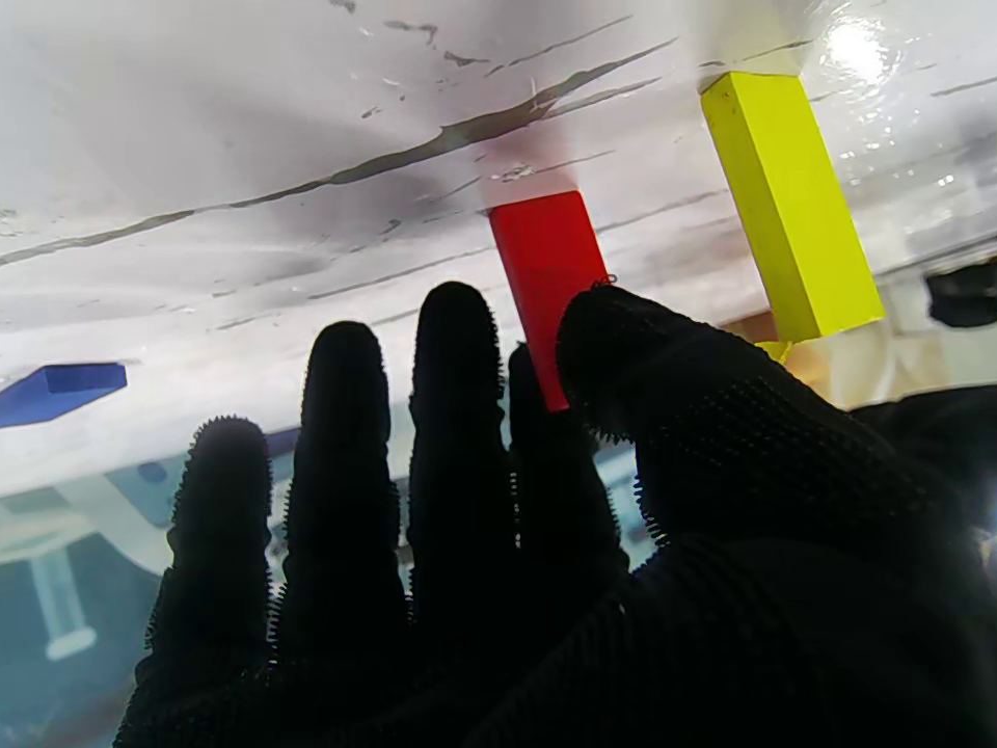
Question: If someone named the wrong side of the small blue wooden domino block near (62, 385) for the yellow domino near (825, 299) from the camera's view, which side would a correction say: left or right?
A. right B. left
Answer: A.

Question: Suppose the small blue wooden domino block near (62, 385) gets packed so it sits right over the yellow domino. In the photo, does the small blue wooden domino block near (62, 385) move right or left?
A. left B. right
Answer: B.

Question: If the gripper traveled in a straight line from the camera to each object, which trip would be shorter, the yellow domino or the small blue wooden domino block near (62, 385)?
A. the yellow domino B. the small blue wooden domino block
Answer: A.

Question: Flicking between left and right images of a stereo camera here, which would appear to jump less: the yellow domino or the small blue wooden domino block near (62, 385)?
A. the yellow domino B. the small blue wooden domino block
Answer: B.

